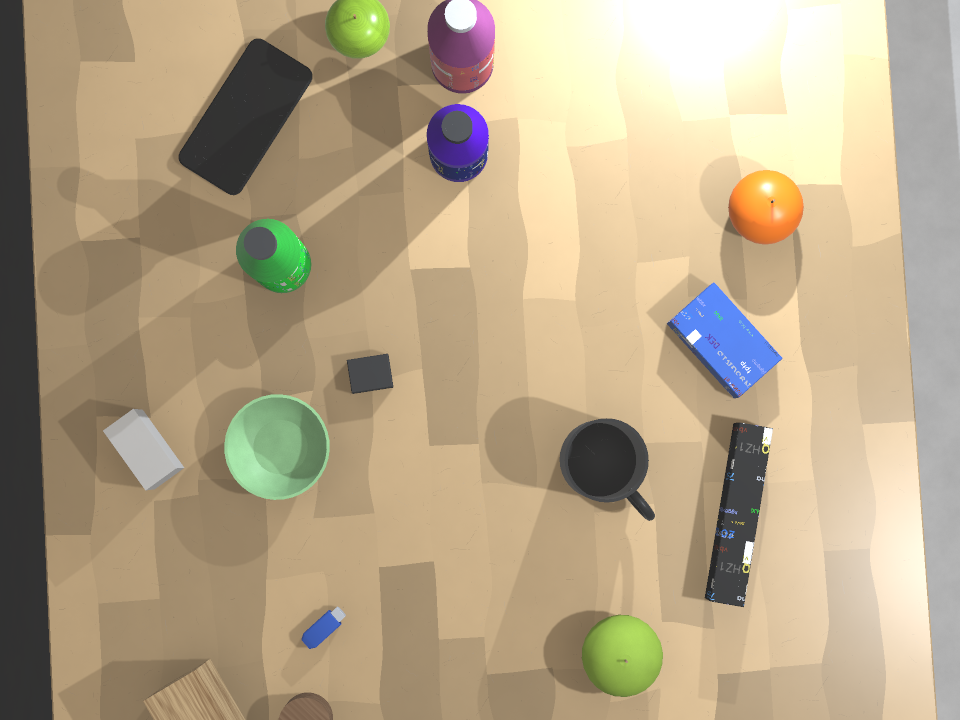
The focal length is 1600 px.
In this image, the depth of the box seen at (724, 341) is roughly 1.64 meters.
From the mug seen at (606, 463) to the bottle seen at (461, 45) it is 0.45 meters.
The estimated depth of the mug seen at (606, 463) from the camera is 1.67 meters.
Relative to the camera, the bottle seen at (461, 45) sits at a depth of 1.54 meters.
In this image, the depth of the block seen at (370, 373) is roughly 1.66 meters.
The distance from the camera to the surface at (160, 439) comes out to 1.65 meters.
